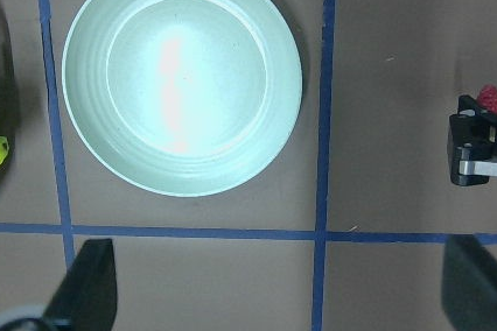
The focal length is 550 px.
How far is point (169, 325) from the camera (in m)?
0.54
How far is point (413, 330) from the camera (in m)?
0.52
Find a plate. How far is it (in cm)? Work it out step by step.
Position in the image: (181, 75)
Endpoints: (63, 77), (301, 77)
Apparent size = 301 − 63 = 238 px
Actual size ≈ 19.6 cm
Distance = focal length × actual size / apparent size = 550 × 19.6 / 238 = 45.3 cm
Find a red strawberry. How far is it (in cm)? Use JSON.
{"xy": [490, 98], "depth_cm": 40.5}
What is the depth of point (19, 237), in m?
0.52
